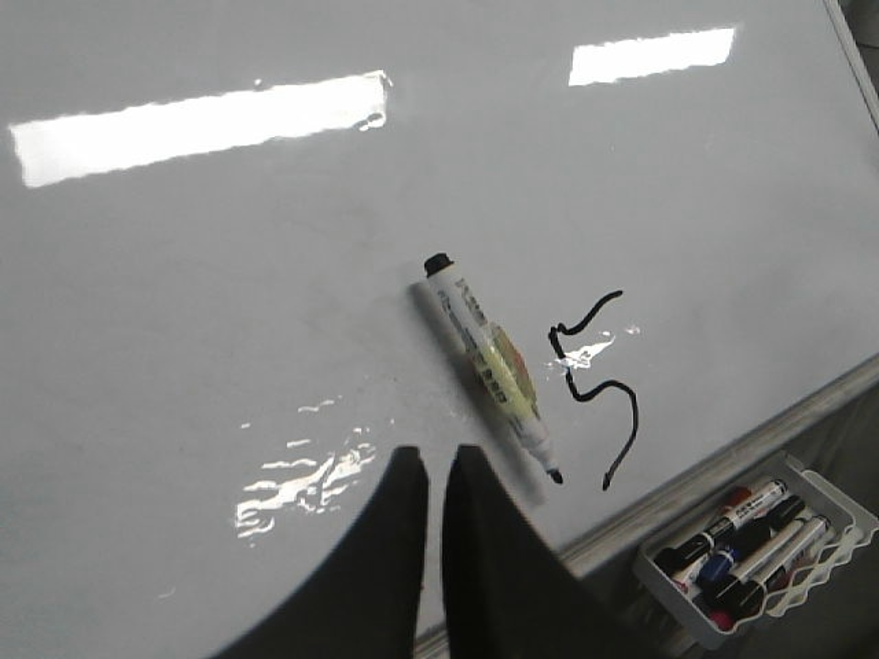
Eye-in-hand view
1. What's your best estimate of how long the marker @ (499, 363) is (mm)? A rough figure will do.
Estimated 124 mm.
